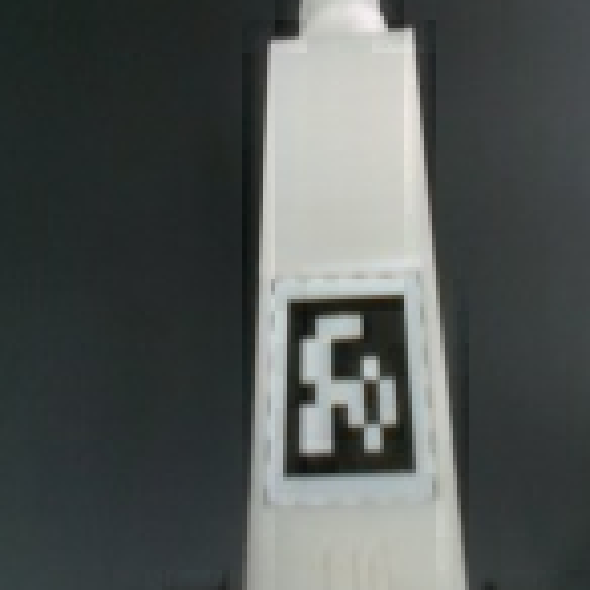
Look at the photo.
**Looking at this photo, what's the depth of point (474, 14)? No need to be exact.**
That's 21cm.

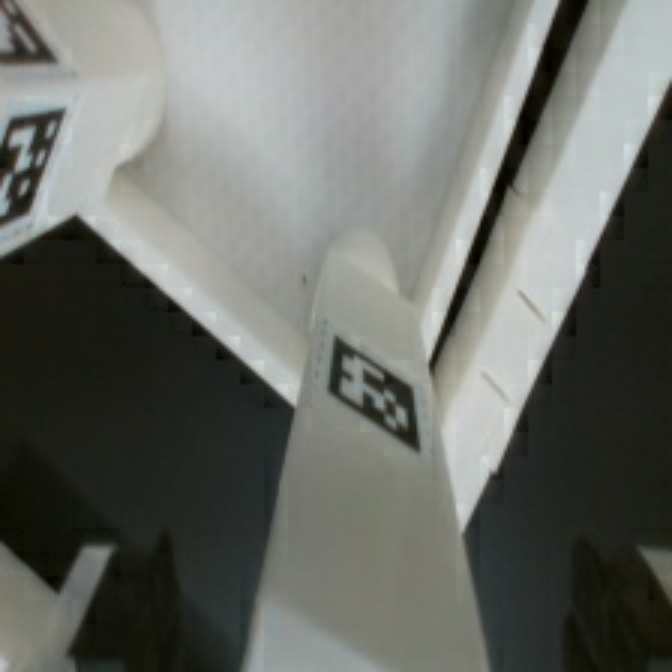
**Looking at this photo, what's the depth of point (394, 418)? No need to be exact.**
That's 10cm.

